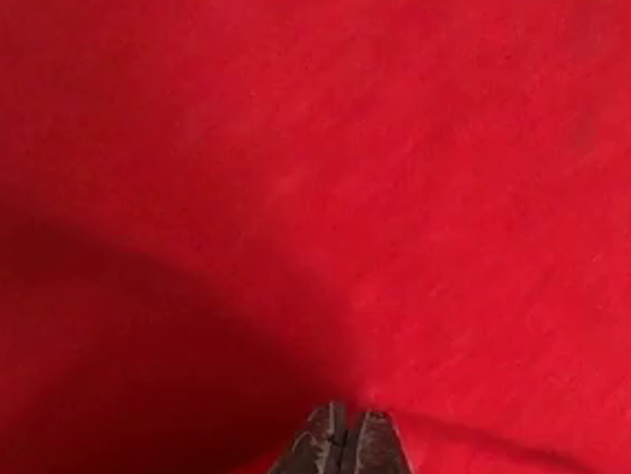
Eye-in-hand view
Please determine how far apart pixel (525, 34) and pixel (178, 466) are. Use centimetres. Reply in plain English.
Measured point to point, pixel (525, 34) and pixel (178, 466) are 12.0 centimetres apart.

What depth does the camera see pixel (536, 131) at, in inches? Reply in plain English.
Measured from the camera, pixel (536, 131) is 8.0 inches away.

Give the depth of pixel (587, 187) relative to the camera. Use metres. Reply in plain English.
Seen from the camera, pixel (587, 187) lies at a depth of 0.221 metres.

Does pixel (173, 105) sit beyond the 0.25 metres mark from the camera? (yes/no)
No.

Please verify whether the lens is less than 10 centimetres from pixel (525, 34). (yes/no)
No.

